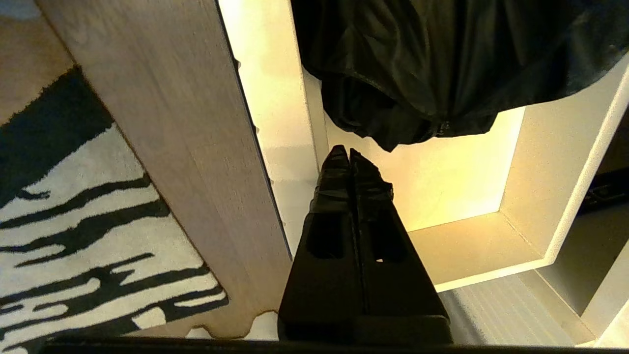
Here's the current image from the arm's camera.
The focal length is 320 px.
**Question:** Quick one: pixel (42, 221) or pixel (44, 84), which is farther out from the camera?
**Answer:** It's pixel (42, 221).

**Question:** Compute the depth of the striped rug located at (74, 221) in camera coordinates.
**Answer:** 56.9 centimeters.

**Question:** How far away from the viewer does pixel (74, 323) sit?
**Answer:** Roughly 70.3 centimeters from the viewpoint.

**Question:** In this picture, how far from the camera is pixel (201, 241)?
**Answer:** It's roughly 66.1 centimeters from the lens.

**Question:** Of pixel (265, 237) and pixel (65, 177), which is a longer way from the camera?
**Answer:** Pixel (265, 237) sits farther back.

